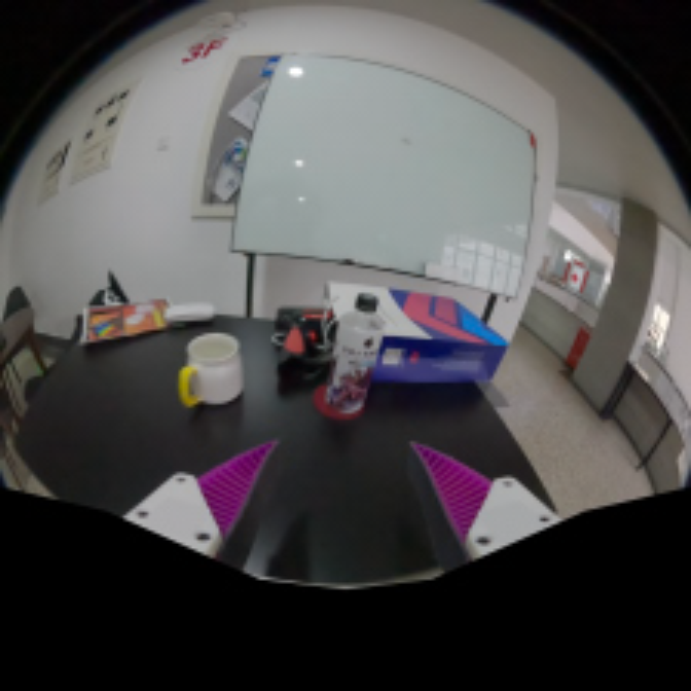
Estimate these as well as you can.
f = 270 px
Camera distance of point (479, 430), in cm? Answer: 44.7 cm
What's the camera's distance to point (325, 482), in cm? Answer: 31.3 cm
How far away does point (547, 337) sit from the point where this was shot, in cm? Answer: 356.6 cm
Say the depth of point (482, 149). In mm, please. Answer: 773 mm
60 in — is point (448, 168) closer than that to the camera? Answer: Yep
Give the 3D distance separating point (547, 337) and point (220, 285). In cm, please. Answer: 462.5 cm
